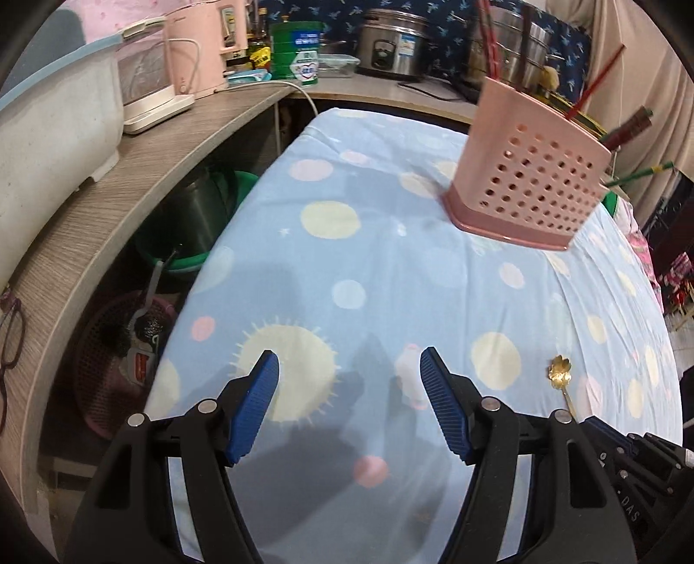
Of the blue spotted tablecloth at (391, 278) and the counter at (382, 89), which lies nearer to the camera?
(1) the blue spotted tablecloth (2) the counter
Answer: 1
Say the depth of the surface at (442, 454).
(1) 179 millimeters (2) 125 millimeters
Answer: 2
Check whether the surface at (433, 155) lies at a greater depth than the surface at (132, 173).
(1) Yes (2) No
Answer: 1
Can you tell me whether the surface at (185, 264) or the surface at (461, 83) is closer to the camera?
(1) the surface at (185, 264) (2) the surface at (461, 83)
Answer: 1
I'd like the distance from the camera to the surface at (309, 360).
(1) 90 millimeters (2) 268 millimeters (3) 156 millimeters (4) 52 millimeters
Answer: 3
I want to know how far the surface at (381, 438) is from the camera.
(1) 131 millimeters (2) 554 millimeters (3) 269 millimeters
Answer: 1
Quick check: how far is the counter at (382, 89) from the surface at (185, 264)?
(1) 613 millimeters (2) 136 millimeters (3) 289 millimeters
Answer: 1
